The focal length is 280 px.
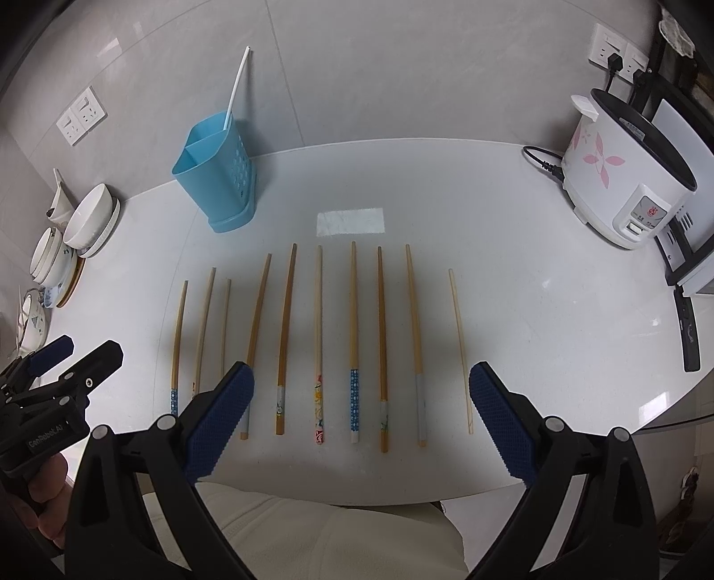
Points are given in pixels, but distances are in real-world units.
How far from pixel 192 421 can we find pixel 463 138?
54.9 cm

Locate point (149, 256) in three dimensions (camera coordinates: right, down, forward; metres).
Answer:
(-0.387, -0.066, 0.383)

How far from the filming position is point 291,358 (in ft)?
0.957

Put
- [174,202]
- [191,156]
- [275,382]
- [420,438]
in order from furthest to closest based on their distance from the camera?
[174,202] → [191,156] → [275,382] → [420,438]

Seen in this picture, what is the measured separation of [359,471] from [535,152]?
60.6 cm

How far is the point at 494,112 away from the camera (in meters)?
0.370

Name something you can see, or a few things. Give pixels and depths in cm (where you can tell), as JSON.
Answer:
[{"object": "flower-patterned rice cooker", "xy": [624, 178]}, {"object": "white countertop", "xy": [513, 312], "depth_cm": 29.3}]

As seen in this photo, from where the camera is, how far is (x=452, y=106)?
1.219 ft

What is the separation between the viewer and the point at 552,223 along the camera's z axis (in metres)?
0.347

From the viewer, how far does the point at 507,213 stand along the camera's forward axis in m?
0.358

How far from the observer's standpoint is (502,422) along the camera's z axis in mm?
78

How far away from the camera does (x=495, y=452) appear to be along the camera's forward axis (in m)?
0.228

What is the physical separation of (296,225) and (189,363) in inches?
9.41

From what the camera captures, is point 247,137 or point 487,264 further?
point 247,137

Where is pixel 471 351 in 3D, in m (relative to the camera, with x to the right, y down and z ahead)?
(0.117, 0.064, 0.279)

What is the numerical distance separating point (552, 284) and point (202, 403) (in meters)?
0.384

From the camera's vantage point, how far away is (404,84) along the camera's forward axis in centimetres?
33.9

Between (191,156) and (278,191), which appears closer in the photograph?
(191,156)
